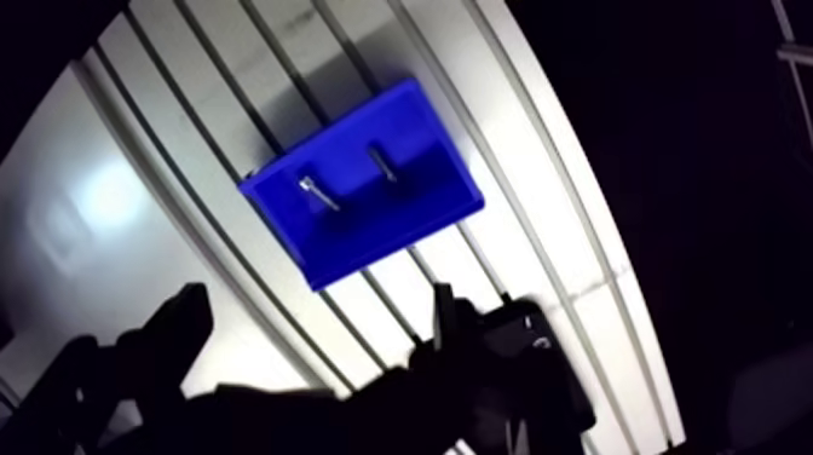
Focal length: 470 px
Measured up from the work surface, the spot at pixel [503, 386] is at 11.2 inches.
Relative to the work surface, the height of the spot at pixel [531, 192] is 0.0 inches.
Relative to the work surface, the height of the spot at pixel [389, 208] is 0.7 inches.
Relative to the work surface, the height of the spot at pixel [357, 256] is 2.6 inches.
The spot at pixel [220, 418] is 12.3 inches above the work surface.
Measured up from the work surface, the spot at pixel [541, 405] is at 11.8 inches.
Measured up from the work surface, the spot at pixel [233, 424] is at 12.3 inches.
